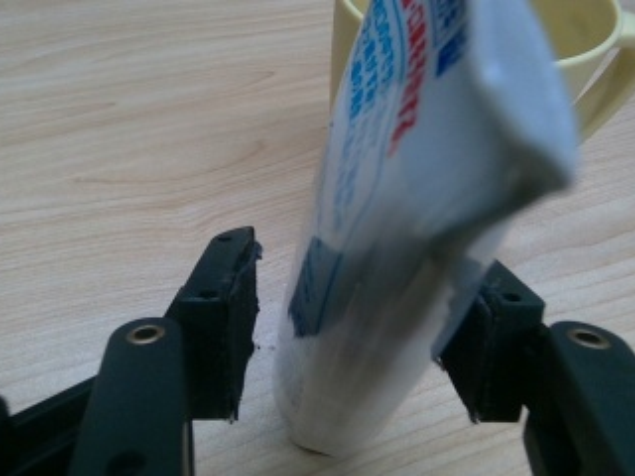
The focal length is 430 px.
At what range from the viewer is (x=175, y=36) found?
292 millimetres

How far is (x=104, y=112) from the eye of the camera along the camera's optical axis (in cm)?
24.3

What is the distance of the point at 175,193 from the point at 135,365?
162 mm

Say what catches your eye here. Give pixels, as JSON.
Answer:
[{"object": "mug", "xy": [606, 60]}, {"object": "tube", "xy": [413, 199]}]

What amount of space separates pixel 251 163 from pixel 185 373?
177 millimetres

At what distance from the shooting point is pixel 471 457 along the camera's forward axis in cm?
15.2

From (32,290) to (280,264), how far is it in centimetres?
10.6

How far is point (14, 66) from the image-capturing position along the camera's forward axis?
263 millimetres

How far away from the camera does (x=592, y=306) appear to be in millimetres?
191

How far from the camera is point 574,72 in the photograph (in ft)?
0.389

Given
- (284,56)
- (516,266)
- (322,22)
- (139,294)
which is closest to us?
(139,294)

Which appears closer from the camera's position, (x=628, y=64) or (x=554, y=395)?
(x=554, y=395)

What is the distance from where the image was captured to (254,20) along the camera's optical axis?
309 millimetres

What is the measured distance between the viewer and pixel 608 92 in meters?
0.171

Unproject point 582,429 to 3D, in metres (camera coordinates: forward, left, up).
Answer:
(0.057, -0.034, -0.025)

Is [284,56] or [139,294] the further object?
[284,56]

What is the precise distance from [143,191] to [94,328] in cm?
7.3

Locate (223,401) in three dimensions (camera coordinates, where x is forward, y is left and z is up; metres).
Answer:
(0.079, 0.018, -0.030)
